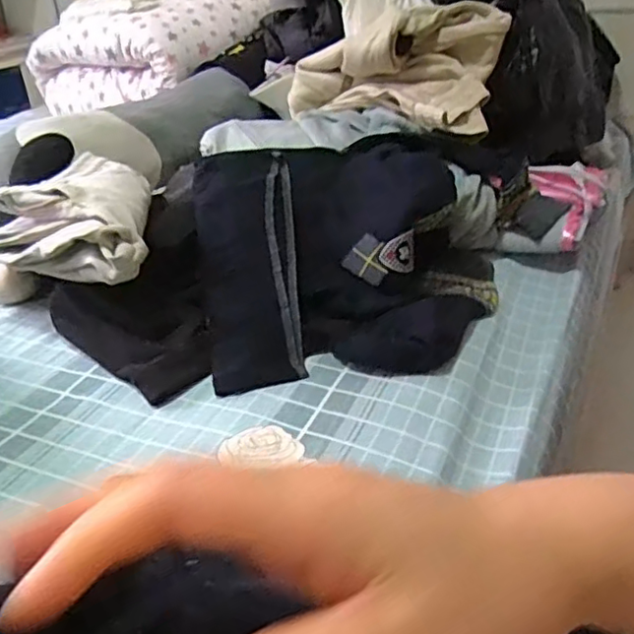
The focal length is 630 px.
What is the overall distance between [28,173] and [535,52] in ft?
2.73

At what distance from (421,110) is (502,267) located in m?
0.26

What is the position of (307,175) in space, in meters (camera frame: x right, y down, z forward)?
(-0.013, -0.194, 0.861)

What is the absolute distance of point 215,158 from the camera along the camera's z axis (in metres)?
0.89

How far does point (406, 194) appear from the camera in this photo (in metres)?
0.82

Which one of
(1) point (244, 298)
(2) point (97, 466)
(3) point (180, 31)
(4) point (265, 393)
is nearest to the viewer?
(2) point (97, 466)

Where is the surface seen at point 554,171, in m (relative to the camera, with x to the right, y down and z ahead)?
(0.380, -0.232, 1.002)

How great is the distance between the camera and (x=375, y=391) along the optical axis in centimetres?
69.8

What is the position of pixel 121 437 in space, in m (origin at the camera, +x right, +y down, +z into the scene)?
(-0.206, 0.127, 0.658)

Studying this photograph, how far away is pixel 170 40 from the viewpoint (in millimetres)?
1397

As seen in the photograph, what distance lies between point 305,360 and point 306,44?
2.544ft

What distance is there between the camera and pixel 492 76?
1053 mm

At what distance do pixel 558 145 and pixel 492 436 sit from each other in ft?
2.19

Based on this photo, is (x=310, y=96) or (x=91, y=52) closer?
(x=310, y=96)

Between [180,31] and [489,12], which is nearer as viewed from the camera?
[489,12]

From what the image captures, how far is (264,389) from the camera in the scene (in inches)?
27.93

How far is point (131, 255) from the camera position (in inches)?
27.82

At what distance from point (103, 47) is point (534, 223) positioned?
1106mm

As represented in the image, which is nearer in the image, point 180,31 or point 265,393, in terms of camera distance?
point 265,393

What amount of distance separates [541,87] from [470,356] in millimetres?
575

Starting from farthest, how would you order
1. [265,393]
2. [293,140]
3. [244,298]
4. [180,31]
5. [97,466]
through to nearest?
1. [180,31]
2. [293,140]
3. [244,298]
4. [265,393]
5. [97,466]

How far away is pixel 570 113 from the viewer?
1.10 metres

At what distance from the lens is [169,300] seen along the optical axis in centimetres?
78.7
